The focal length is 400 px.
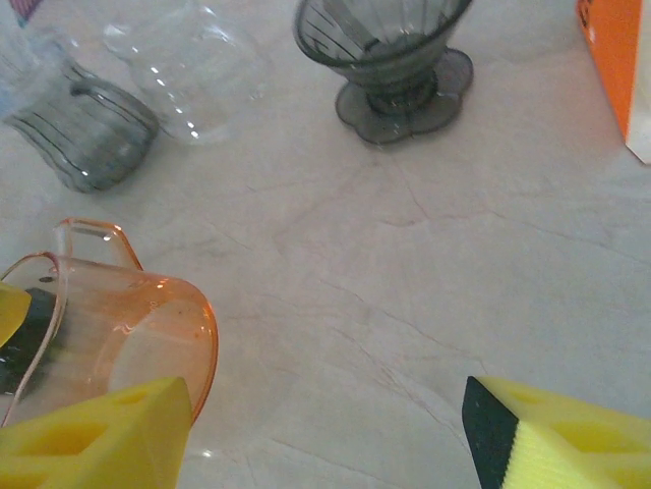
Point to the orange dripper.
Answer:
(102, 336)

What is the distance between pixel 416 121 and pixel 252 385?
20.0cm

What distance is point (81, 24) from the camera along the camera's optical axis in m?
0.55

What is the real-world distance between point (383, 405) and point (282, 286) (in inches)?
3.85

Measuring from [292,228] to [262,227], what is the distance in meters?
0.02

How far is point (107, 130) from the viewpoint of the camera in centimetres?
33.1

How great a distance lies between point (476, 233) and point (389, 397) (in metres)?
0.10

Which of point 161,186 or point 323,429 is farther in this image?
point 161,186

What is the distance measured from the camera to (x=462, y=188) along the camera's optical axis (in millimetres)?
247

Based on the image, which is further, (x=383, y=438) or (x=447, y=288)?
(x=447, y=288)

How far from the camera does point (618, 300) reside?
0.19m

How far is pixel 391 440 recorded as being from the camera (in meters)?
0.20

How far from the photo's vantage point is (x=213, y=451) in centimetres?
23.4

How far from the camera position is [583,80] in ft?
0.81

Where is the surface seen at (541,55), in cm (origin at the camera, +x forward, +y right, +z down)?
(26.7, 14.9, -12.8)

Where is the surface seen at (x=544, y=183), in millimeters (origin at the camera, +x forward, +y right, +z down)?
(230, 130, -36)

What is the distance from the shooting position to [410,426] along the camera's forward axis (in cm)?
20.4
